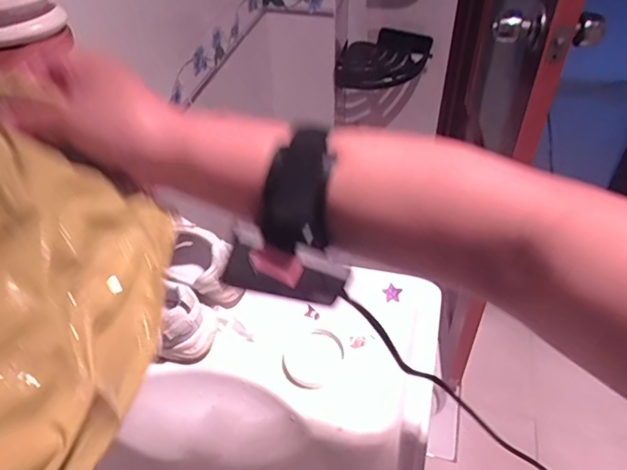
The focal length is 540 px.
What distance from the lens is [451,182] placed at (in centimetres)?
27.1

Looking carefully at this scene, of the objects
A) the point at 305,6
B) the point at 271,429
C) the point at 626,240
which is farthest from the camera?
the point at 305,6

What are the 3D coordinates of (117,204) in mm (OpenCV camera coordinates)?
(-112, -17, 306)

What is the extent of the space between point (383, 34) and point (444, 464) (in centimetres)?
108.5

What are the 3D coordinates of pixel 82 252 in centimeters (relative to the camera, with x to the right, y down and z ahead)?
(-11.9, 0.9, 27.8)

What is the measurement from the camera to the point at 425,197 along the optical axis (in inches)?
10.91

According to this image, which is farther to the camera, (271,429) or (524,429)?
(524,429)

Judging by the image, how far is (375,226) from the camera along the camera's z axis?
29.5 centimetres

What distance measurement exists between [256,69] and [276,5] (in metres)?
0.187

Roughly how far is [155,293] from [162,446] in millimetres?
346

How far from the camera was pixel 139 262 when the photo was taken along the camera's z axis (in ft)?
1.019

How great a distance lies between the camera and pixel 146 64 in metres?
1.084

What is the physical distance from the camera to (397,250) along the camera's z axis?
11.83 inches

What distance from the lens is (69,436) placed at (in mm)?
244

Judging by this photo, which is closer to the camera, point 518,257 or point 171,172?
point 518,257

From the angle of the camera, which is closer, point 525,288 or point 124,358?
point 525,288

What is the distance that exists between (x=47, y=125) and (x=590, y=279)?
294mm

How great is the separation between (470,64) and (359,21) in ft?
0.940

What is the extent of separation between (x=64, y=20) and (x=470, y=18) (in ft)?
3.258

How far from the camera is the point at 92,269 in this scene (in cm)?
28.0

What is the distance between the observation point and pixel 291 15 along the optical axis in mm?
1186

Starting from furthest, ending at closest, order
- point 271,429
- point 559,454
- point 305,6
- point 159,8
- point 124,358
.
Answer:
point 559,454, point 305,6, point 159,8, point 271,429, point 124,358

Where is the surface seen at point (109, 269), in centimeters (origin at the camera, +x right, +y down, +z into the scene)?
(-10.9, 1.8, 28.9)
